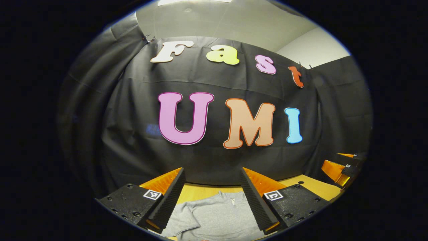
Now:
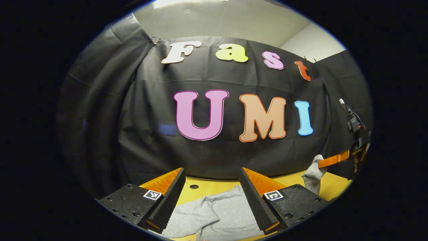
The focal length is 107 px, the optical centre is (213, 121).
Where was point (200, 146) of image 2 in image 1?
[182, 151]
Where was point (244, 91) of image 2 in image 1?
[231, 95]
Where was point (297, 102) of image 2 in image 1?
[287, 109]
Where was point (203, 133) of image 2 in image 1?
[185, 137]
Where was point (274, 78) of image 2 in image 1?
[264, 83]
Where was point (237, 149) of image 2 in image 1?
[221, 155]
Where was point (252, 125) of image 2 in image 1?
[238, 131]
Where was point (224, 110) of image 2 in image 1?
[208, 114]
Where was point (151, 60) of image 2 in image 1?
[141, 58]
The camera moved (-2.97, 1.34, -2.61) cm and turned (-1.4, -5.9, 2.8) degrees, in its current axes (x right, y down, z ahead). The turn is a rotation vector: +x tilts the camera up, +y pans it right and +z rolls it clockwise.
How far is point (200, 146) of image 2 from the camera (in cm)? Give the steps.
Same point in image 1: (182, 151)
Lens distortion: too large to triangulate
Estimated depth: about 58.7 cm
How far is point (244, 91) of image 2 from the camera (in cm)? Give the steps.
Same point in image 1: (231, 95)
Lens distortion: too large to triangulate
Estimated depth: about 61.1 cm
